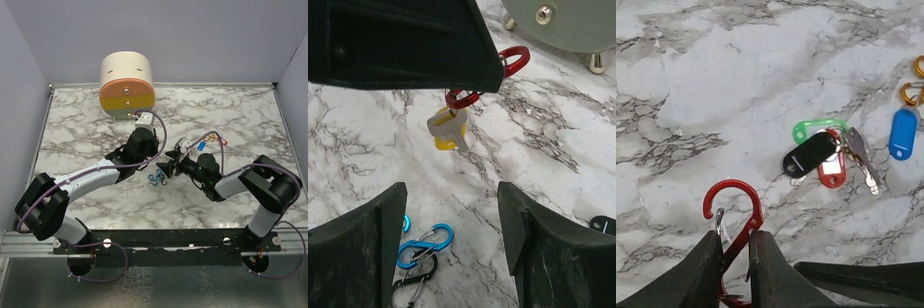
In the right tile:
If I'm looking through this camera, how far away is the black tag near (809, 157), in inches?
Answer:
12.0 in
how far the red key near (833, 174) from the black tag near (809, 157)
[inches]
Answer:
1.0 in
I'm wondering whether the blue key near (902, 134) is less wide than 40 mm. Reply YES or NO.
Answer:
YES
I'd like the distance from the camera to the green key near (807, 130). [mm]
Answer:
317 mm
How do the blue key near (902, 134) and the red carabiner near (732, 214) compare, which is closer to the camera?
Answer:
the red carabiner
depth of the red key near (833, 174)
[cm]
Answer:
31.3 cm
